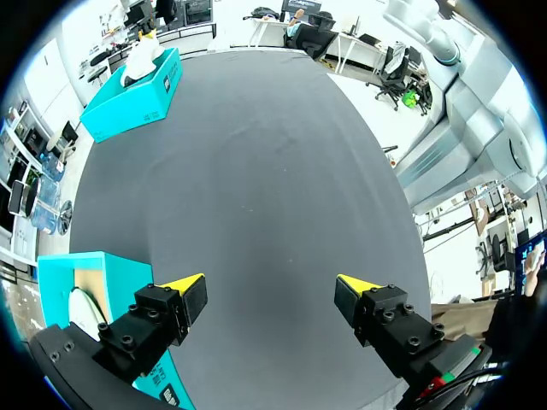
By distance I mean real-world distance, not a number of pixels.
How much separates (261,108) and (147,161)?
13.82 inches

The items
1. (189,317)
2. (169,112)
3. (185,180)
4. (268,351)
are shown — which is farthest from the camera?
(169,112)

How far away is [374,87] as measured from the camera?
2.294 metres

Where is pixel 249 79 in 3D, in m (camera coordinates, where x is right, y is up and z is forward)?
(-0.083, 0.481, 0.543)

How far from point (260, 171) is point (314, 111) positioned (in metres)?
0.301

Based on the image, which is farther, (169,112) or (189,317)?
(169,112)

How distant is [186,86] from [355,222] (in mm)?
708

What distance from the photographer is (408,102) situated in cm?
224.4

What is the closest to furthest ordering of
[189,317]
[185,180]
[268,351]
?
[189,317], [268,351], [185,180]

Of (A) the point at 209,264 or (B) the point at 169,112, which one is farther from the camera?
(B) the point at 169,112

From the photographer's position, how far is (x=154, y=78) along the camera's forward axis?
0.304m

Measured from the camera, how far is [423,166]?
21.05 inches

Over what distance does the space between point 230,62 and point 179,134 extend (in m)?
0.507

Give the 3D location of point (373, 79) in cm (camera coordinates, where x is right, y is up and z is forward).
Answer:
(200.1, 256.8, 247.4)

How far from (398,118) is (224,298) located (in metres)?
3.069

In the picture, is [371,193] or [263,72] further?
[263,72]

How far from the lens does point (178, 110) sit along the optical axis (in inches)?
17.43

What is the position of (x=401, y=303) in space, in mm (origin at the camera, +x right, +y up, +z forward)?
(61, -45, 60)

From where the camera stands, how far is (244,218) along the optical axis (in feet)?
1.131

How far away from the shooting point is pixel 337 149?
44.7 cm

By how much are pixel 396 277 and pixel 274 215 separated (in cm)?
32.6

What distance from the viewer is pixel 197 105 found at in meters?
0.458

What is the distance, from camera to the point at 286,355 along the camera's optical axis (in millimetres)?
254
